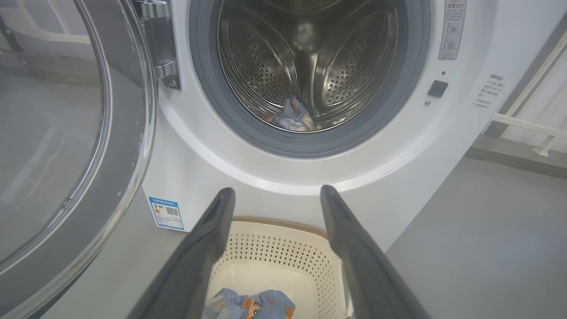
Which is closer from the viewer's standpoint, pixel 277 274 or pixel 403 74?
pixel 403 74

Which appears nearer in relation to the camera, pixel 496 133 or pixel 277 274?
pixel 277 274

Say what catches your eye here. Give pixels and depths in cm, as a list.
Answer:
- cream-white perforated plastic basket (265,248): 50.5 cm

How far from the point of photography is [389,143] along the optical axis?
14.24 inches

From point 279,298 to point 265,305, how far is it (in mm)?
38

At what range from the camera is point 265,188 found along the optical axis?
0.431m

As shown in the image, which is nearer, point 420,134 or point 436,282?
point 420,134

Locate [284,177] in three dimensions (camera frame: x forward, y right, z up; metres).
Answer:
(0.429, 0.007, -0.043)

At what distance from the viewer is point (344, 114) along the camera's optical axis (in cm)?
36.6

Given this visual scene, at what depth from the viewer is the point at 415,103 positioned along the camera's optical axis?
32.0 cm

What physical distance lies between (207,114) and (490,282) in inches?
32.92

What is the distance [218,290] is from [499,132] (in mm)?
1736

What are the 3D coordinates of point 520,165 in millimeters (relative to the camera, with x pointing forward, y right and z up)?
(1138, 1323, -51)

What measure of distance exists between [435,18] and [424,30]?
0.016 meters

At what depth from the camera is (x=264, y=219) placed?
1.570 feet

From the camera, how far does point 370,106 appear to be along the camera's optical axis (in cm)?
34.1

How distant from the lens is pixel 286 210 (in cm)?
45.9

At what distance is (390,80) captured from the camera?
12.28 inches
